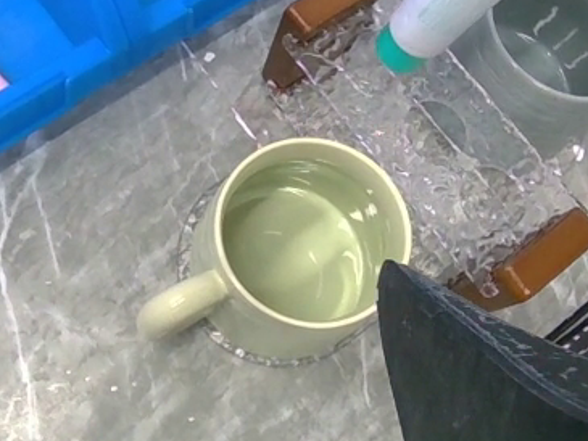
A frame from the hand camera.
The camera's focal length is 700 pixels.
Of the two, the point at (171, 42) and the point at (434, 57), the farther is the point at (171, 42).
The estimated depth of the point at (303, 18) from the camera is 0.365 m.
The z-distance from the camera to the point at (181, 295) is 0.308 m.
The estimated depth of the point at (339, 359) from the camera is 0.400 m.
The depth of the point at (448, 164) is 0.382 m.
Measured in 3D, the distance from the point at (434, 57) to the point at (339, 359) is 0.172 m.
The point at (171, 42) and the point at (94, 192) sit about 0.099 m from each other.
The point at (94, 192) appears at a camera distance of 0.394 m.
